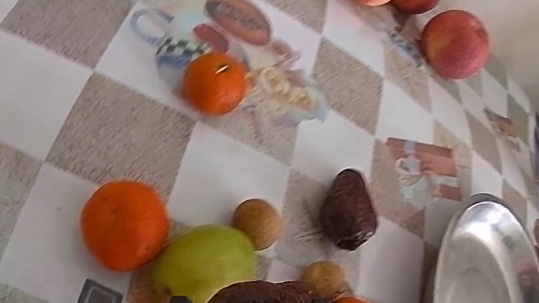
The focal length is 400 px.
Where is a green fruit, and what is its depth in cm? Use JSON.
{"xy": [206, 259], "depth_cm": 16.7}
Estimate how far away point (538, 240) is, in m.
0.399
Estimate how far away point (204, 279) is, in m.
0.164
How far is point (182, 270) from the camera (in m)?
0.163
